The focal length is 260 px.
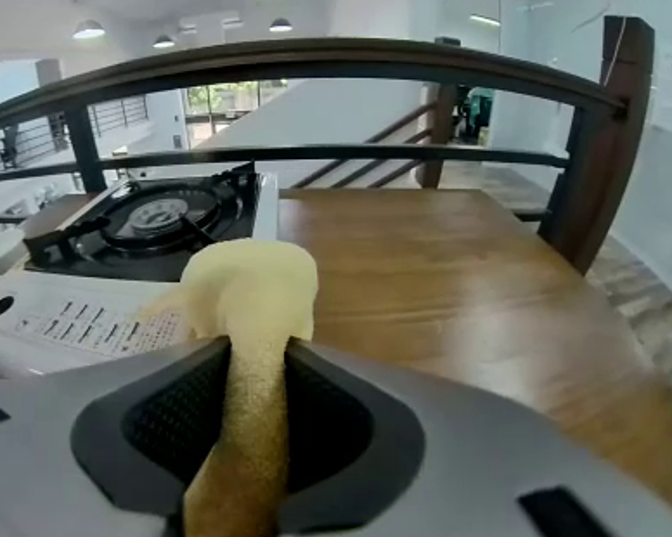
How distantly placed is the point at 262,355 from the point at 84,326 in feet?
0.409

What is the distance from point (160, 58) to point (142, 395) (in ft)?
1.963

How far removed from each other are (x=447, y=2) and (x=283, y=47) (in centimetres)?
347.6

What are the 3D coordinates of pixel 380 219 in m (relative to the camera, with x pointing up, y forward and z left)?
(0.077, 0.424, -0.072)

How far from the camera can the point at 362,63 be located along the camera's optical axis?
0.421 meters

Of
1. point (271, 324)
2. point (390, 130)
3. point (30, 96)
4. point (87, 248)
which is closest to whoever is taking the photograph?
point (271, 324)

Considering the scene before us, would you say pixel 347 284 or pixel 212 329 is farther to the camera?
pixel 347 284

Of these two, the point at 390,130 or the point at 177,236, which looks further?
the point at 390,130

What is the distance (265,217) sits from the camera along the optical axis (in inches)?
9.75

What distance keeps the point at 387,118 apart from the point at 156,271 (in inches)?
91.66

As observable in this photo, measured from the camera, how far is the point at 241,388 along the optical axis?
0.102m

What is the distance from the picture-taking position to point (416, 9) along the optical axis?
213.7cm

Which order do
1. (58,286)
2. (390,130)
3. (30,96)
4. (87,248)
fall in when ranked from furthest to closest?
(390,130)
(30,96)
(87,248)
(58,286)

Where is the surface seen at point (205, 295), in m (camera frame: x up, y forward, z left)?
(-0.015, 0.113, 0.060)

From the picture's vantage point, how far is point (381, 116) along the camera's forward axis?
2020 millimetres

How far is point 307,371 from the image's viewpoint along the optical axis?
0.097m

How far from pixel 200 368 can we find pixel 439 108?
240.9 cm

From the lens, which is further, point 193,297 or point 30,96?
point 30,96

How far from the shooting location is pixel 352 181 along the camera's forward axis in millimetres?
2251

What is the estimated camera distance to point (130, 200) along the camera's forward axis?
23.5 centimetres

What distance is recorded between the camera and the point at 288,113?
185.5 centimetres

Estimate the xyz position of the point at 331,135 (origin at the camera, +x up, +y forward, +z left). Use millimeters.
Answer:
(1098, 2030, -9)

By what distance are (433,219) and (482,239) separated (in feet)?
0.271
